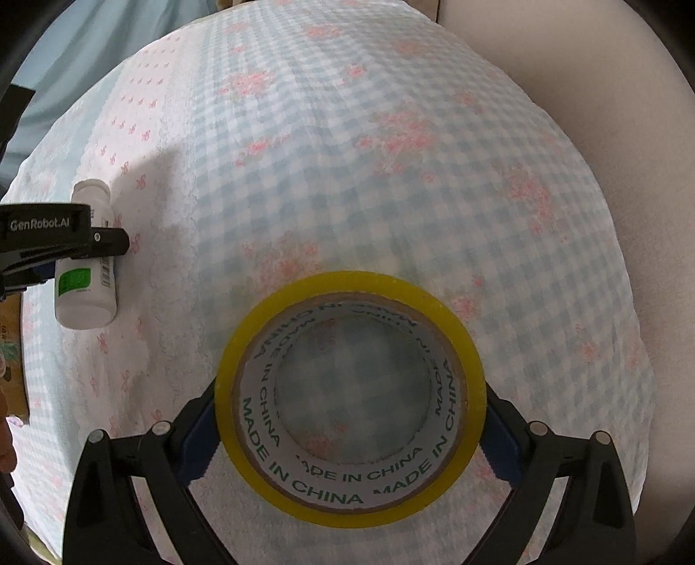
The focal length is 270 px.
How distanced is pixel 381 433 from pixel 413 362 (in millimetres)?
38

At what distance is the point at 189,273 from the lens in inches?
5.33

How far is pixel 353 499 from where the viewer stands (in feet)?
0.262

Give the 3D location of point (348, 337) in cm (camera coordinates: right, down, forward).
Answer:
(0.2, 2.1, 12.5)

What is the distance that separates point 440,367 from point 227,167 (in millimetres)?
169

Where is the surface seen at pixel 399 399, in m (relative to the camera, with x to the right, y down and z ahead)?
(0.026, 0.051, 0.118)

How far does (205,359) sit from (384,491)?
0.355 ft

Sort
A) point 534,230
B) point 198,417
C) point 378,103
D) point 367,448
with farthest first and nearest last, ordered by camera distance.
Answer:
point 378,103
point 534,230
point 367,448
point 198,417

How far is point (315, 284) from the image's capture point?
0.304 feet

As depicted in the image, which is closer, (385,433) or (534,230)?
(385,433)

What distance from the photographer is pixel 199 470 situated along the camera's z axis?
6.6cm

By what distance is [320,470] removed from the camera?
0.328 ft

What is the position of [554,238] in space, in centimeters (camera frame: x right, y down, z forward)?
(14.1, -3.6, 13.6)

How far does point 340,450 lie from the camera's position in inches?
4.45

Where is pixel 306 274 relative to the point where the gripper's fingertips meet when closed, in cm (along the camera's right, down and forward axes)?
(-2.0, -4.5, 0.5)

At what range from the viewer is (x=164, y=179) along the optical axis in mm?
151

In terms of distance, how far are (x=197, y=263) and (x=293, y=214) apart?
62 millimetres

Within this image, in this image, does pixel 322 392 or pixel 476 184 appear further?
pixel 476 184

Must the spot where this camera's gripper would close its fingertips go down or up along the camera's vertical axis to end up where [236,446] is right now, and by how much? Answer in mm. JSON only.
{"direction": "down", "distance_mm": 21}

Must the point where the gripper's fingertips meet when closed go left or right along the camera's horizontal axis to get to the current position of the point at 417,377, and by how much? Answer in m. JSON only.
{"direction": "right", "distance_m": 0.034}

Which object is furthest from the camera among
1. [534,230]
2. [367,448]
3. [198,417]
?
[534,230]

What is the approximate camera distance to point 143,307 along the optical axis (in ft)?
0.432

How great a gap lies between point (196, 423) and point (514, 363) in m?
0.150

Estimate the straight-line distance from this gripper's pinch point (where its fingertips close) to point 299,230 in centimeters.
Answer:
7.4

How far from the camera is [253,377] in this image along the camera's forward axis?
9.5 centimetres

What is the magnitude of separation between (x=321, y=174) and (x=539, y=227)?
0.144 metres

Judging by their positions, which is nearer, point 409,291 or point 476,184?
point 409,291
